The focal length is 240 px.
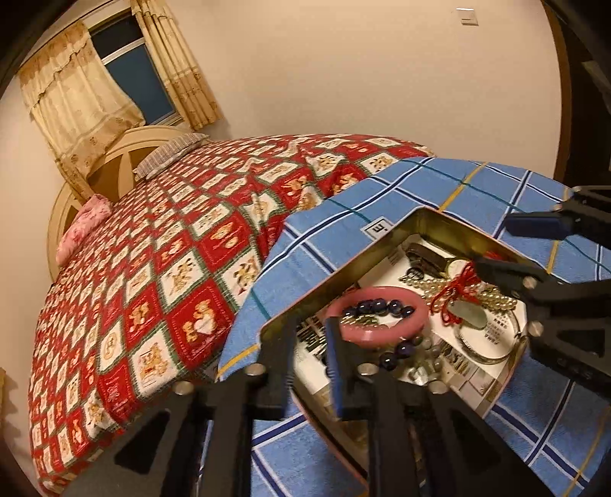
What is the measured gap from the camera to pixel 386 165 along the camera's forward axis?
0.396 m

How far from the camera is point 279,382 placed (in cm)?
7.5

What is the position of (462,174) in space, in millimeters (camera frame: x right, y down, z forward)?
(234, -135, 280)

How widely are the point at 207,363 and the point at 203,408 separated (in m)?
0.235

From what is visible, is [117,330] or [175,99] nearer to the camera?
[117,330]

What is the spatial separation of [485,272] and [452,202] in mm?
183

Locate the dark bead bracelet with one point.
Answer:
[382, 306]

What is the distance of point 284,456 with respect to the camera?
0.128 meters

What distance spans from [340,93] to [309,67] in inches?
12.93

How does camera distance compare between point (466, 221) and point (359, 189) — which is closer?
point (466, 221)

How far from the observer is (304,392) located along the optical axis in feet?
0.533

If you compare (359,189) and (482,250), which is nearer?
(482,250)

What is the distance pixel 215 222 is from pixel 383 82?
130.2cm

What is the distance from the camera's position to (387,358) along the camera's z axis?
0.140 meters

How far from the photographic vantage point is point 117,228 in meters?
0.813

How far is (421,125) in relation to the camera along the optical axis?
1067mm

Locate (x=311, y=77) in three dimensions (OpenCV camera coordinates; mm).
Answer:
(27, -1339, 1308)

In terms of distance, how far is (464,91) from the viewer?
0.721m
